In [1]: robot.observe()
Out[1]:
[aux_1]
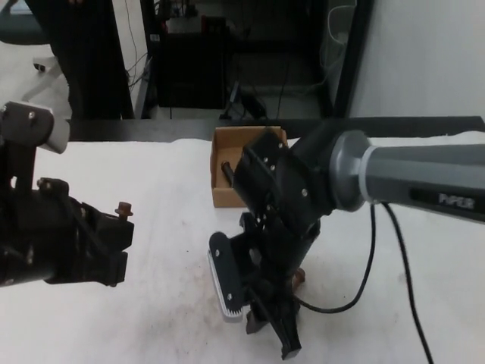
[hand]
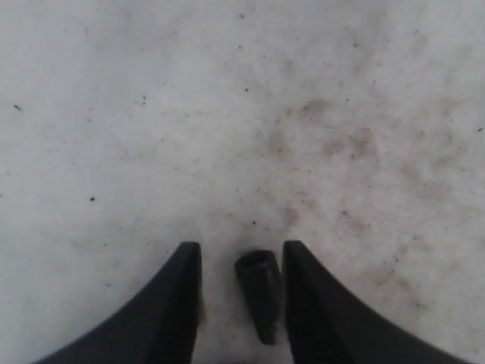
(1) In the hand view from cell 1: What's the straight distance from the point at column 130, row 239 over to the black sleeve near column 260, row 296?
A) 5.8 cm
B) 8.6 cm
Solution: A
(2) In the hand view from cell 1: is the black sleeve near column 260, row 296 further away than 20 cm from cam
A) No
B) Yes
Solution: A
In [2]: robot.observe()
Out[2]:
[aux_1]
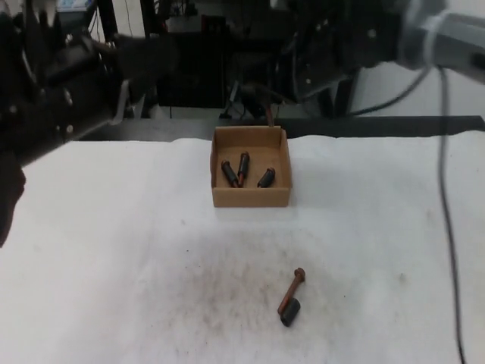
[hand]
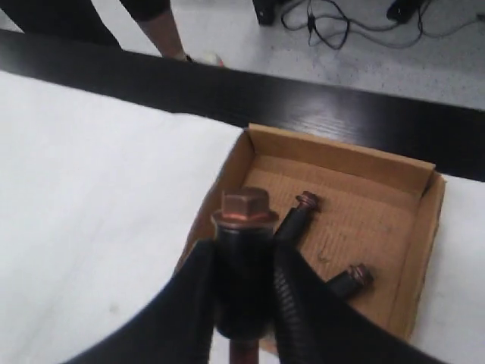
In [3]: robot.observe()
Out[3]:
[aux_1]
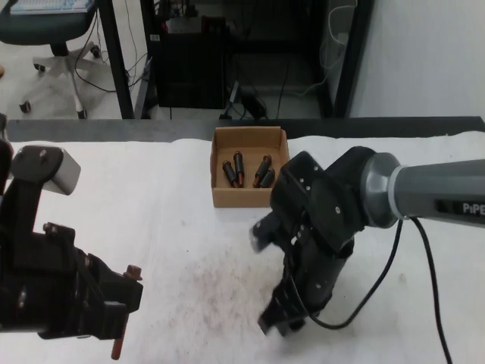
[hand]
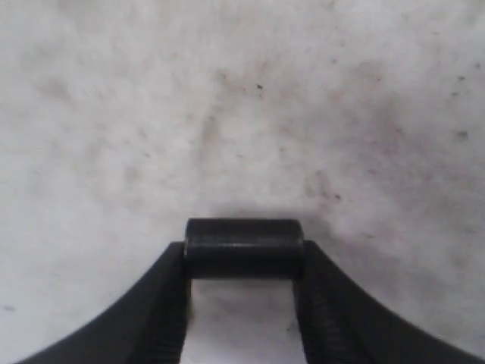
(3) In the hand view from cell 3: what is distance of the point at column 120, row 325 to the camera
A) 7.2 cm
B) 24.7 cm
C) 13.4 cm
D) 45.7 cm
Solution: A
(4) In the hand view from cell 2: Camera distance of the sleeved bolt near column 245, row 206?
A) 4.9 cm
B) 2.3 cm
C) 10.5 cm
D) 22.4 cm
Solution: C
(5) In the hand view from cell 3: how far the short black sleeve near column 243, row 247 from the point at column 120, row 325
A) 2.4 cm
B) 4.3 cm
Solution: B
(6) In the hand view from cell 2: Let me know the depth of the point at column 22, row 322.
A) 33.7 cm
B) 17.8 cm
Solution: A
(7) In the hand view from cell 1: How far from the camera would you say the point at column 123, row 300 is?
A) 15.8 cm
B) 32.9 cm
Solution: A
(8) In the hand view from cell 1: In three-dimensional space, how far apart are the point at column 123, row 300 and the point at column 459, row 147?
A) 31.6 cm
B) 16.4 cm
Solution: B
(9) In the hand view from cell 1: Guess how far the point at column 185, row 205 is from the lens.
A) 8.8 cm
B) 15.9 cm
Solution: B
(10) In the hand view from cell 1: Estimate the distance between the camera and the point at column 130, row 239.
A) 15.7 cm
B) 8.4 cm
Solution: A
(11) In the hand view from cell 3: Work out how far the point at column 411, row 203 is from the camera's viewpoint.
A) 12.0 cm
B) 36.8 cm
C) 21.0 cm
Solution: A
